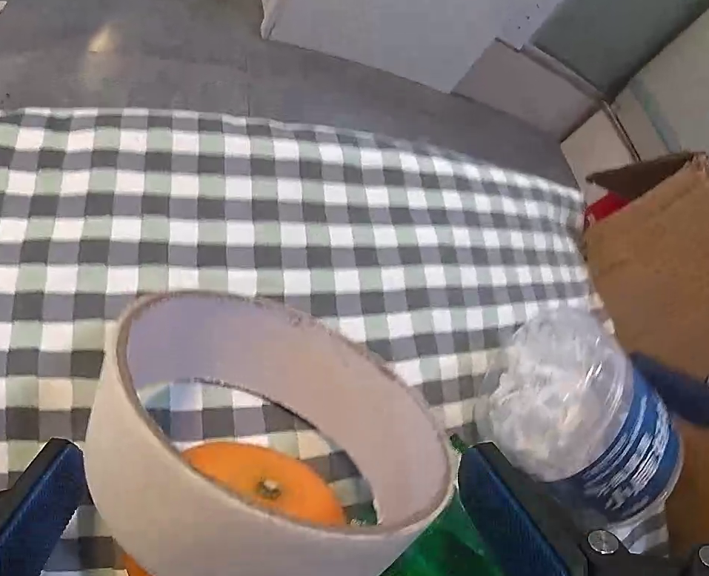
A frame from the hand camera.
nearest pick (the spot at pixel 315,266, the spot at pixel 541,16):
spot at pixel 315,266
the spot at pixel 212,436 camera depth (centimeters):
13
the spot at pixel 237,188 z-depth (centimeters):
16
